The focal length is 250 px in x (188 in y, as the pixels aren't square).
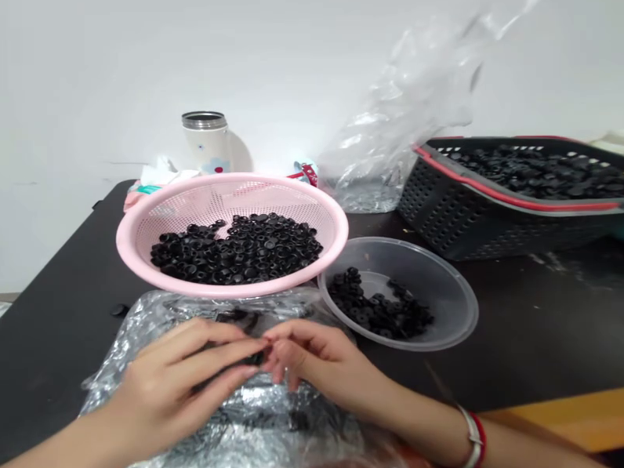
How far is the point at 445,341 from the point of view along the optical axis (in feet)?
0.813

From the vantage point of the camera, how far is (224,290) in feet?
0.818

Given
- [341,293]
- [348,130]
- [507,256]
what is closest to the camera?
[341,293]

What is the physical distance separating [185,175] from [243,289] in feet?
1.094

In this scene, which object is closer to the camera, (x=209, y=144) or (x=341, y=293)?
(x=341, y=293)

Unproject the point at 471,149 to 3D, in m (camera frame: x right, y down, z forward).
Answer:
(0.293, -0.208, 0.467)

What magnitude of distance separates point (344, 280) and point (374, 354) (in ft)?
0.374

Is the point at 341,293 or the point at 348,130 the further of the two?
the point at 348,130

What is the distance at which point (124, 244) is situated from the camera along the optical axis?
0.858 feet

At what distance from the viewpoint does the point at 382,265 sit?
400 mm

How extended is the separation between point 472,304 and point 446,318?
0.113 ft

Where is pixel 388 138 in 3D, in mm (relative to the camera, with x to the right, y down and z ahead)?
(138, -228, 444)

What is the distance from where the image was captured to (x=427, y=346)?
242mm

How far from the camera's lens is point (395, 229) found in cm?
49.3

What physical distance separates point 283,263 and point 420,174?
0.996ft

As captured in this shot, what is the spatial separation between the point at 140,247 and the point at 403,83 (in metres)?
0.451

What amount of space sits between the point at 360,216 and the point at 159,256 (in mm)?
370

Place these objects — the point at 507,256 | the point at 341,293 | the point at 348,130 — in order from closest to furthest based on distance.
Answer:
the point at 341,293
the point at 348,130
the point at 507,256

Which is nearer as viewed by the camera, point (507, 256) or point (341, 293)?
point (341, 293)

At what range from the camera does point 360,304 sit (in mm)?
323

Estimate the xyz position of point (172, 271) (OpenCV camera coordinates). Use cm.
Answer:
(-16.2, 5.7, 27.9)

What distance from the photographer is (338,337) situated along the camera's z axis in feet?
0.724

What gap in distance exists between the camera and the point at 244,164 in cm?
53.3
